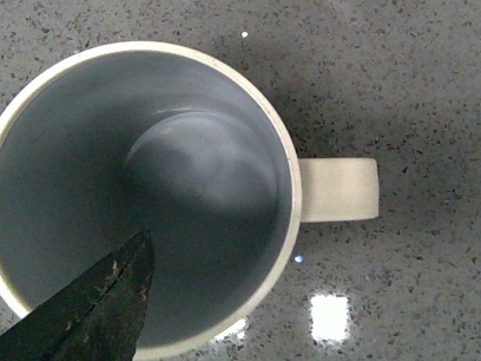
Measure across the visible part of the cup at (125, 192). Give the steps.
Real span ≈ 8.2 cm
Endpoints: (4, 113), (272, 287)
Span in the image = sqrt((272 - 4)^2 + (287 - 113)^2) = 320 px
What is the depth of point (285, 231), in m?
0.125
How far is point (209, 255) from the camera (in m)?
0.209
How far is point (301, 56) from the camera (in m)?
0.223
